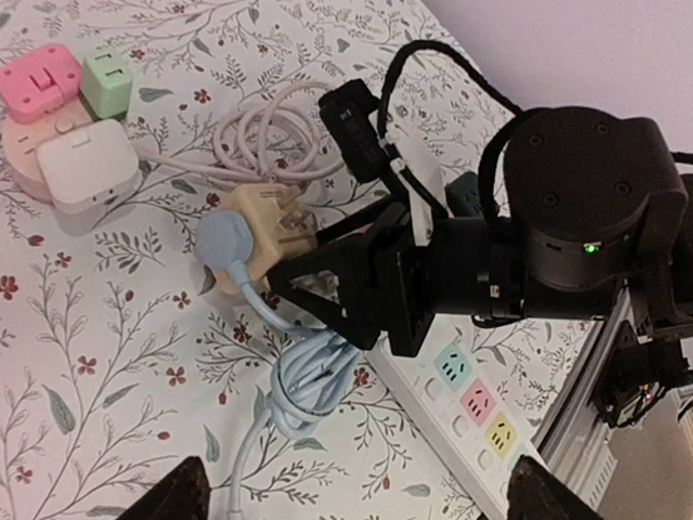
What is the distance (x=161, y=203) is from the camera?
30.8cm

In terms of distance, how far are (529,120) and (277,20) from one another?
409mm

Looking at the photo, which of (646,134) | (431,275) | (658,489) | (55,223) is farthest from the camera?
(658,489)

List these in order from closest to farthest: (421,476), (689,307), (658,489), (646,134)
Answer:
1. (646,134)
2. (689,307)
3. (421,476)
4. (658,489)

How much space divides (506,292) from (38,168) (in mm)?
302

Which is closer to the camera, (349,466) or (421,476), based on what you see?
(349,466)

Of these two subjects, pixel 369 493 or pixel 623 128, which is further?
pixel 369 493

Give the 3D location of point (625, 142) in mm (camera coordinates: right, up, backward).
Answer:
(104, 44, -132)

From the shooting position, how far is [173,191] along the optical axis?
0.317 metres

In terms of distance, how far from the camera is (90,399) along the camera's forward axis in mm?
234

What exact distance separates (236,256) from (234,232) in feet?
0.047

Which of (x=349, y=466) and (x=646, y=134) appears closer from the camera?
(x=646, y=134)

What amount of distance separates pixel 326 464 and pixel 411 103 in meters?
0.423

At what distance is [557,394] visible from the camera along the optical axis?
0.454 metres

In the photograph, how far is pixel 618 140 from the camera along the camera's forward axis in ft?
0.438

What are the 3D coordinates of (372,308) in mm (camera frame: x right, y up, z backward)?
(14, -26, -224)

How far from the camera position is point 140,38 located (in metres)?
0.350

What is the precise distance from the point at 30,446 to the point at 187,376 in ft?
0.398

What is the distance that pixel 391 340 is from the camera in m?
0.226

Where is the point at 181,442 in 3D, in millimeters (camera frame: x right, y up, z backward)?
(-111, -121, -253)

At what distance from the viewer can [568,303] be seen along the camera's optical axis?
7.69 inches

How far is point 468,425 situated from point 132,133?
0.374 meters

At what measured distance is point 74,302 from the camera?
9.87 inches
